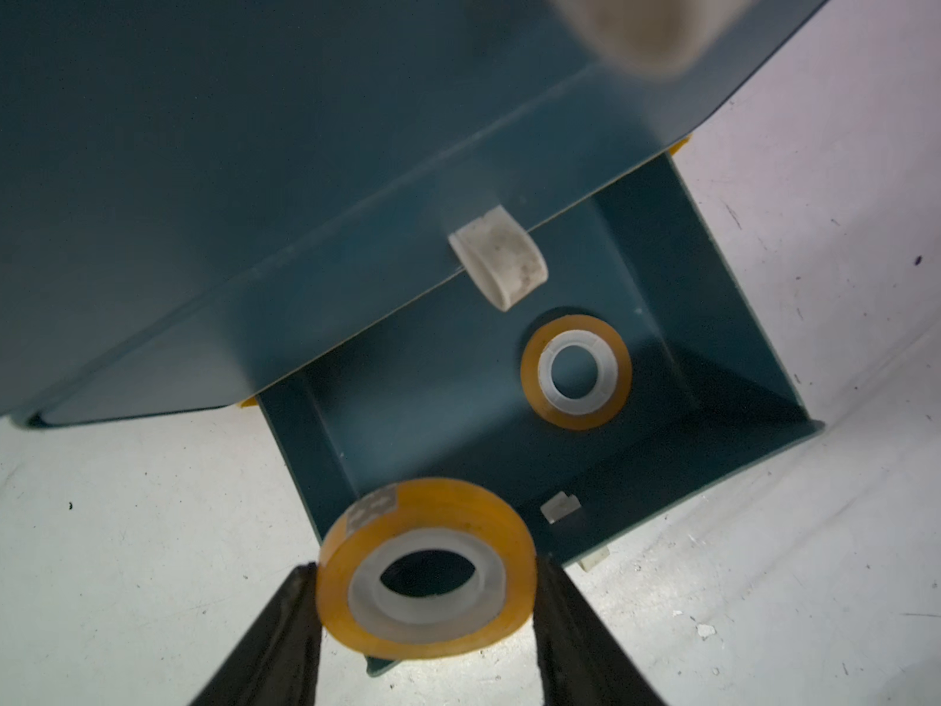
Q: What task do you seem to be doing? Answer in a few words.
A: Moving tape into or out of a drawer
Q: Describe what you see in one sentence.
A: My gripper holds a roll of yellowish tape over an open dark teal drawer that has another roll of tape inside, with the drawer's cabinet on a scuffed white surface.
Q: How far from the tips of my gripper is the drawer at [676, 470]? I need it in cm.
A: 13.1
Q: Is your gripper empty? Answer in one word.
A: No
